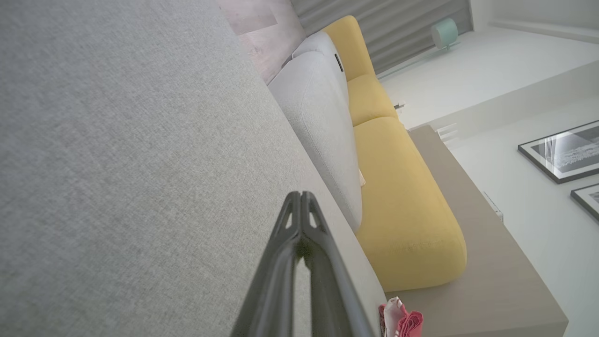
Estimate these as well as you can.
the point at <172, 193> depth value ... 0.16 meters
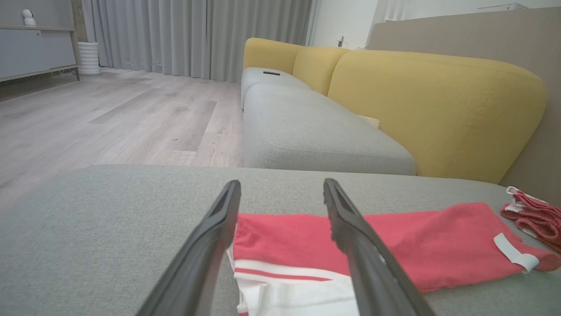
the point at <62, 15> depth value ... 2.18 meters
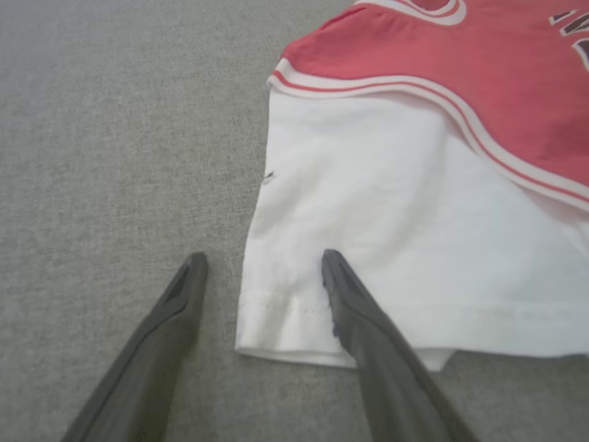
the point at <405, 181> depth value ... 0.12 meters
